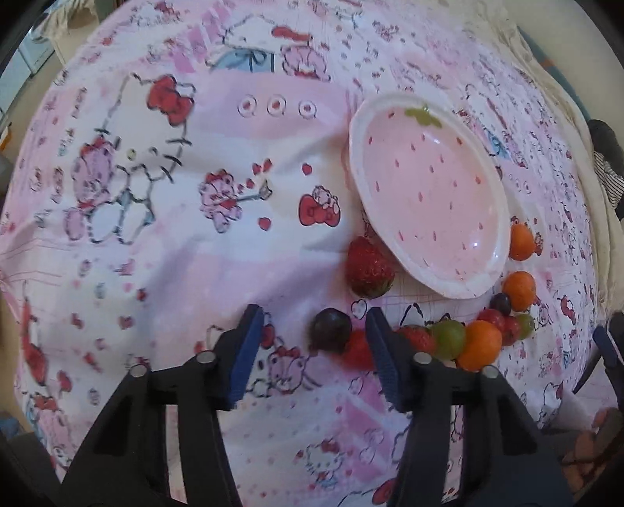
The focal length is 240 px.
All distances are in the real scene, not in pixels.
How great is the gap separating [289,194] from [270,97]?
0.079m

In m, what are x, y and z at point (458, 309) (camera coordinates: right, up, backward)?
(0.128, -0.052, -0.180)

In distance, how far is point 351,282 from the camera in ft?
0.459

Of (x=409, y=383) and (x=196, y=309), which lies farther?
(x=196, y=309)

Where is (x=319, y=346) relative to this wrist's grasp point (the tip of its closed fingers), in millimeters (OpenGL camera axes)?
(4, -20, 0)

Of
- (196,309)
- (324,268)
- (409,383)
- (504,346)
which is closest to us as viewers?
(409,383)

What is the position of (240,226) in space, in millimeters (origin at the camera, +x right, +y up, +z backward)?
(-43, 14, -136)

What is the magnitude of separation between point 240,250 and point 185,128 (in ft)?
0.312

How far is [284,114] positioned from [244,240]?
0.098 meters

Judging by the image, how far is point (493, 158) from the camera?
8.21 inches

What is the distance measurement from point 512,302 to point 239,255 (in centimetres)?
26.1

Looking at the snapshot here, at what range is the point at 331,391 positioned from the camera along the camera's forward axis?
0.136 m

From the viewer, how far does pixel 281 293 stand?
0.136m

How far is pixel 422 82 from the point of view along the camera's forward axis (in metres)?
0.218

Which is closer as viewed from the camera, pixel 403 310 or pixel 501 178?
pixel 403 310

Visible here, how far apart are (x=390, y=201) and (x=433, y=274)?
0.066 meters

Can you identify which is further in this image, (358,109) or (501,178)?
(501,178)

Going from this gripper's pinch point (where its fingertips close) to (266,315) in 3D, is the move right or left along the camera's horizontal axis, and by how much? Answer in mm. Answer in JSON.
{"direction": "left", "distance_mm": 26}

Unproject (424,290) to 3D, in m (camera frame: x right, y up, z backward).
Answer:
(0.086, -0.031, -0.171)

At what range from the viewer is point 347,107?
0.554ft

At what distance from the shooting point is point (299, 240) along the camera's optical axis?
14.4cm

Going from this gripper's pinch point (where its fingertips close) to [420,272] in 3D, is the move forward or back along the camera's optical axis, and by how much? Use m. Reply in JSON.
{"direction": "forward", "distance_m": 0.021}

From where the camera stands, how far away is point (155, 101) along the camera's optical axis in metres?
0.119

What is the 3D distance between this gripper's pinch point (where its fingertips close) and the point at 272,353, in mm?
35

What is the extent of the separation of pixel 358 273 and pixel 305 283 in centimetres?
3.2

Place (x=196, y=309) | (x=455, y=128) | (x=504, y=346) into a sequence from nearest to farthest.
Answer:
(x=196, y=309), (x=504, y=346), (x=455, y=128)

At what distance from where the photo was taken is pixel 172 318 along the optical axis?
0.109 m
